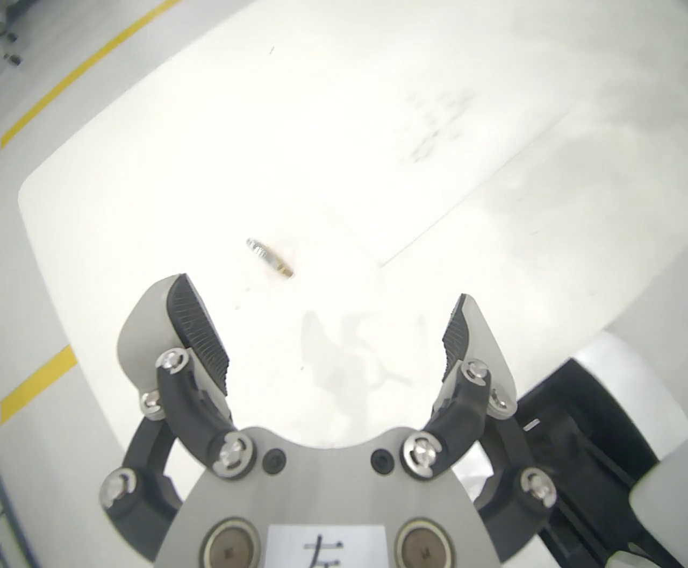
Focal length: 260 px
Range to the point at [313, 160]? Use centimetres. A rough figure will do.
I'd say 29 cm.
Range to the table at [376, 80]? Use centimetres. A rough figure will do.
I'd say 30 cm.
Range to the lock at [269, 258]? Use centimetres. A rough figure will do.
I'd say 26 cm.
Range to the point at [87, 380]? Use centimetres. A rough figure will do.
I'd say 29 cm.
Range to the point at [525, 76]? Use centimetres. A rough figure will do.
I'd say 28 cm.
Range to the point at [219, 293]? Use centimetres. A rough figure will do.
I'd say 29 cm.
